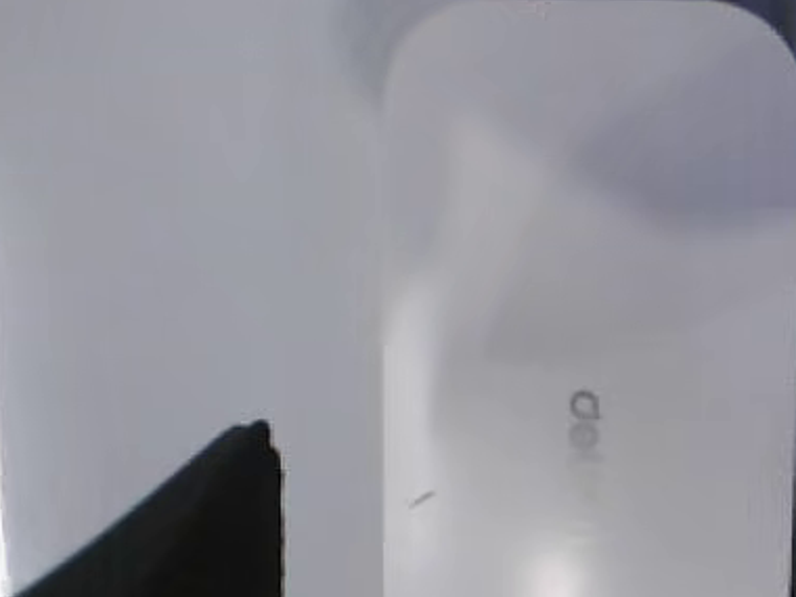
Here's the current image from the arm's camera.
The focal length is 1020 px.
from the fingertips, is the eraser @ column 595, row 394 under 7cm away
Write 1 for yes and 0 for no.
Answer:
1
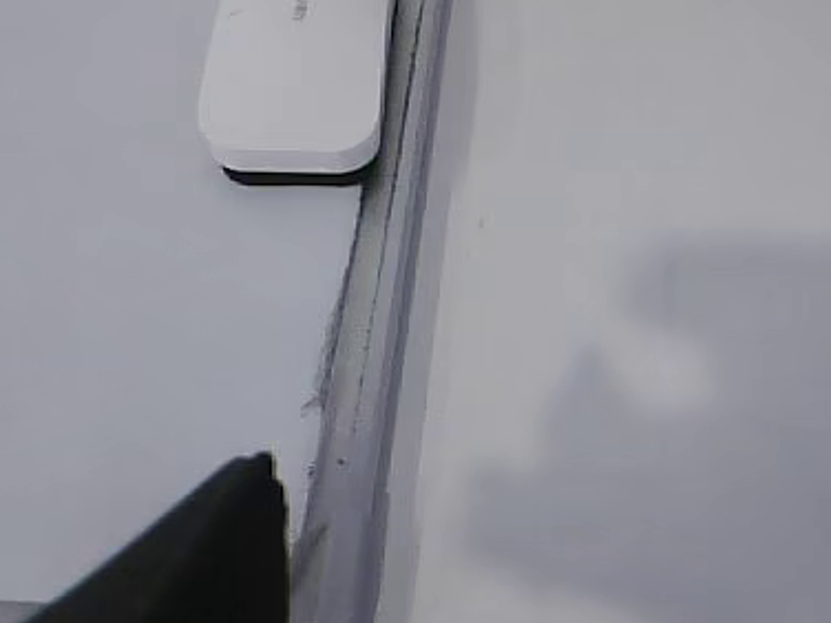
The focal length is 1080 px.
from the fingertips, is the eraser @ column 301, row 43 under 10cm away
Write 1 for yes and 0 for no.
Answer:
0
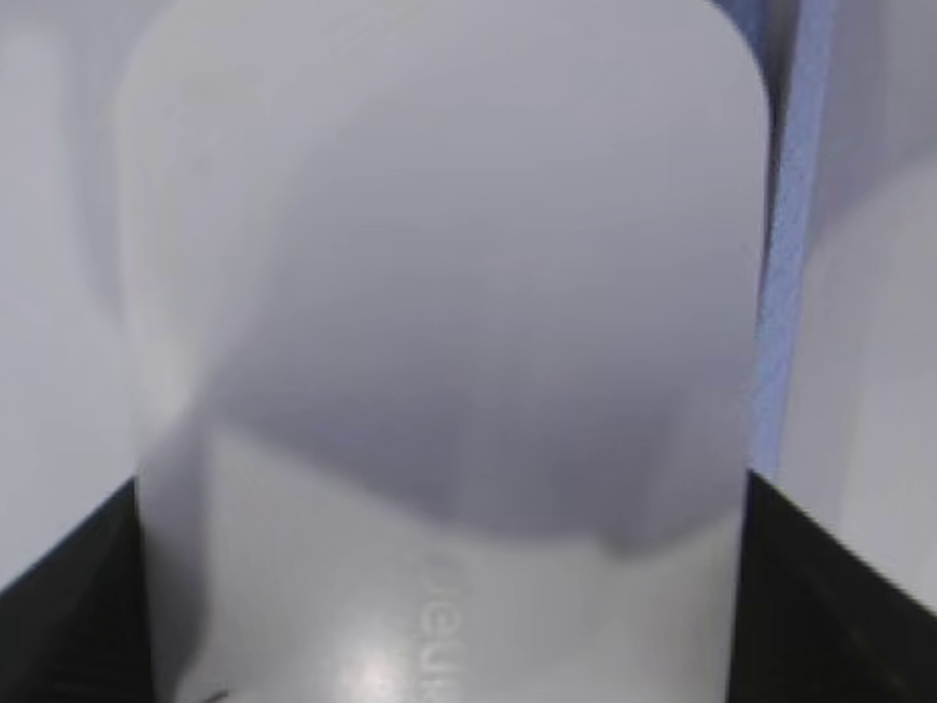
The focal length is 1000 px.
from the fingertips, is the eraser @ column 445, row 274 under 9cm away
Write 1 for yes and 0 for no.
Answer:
1
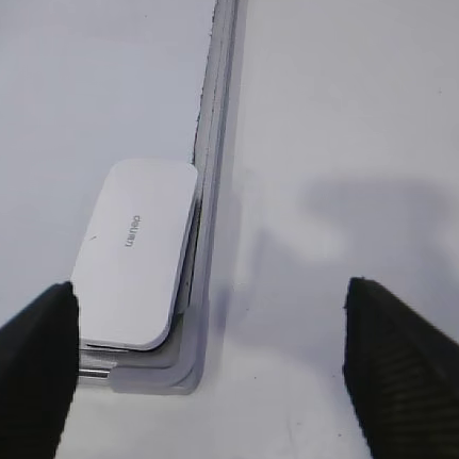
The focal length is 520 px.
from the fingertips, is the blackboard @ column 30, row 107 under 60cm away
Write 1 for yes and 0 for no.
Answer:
1
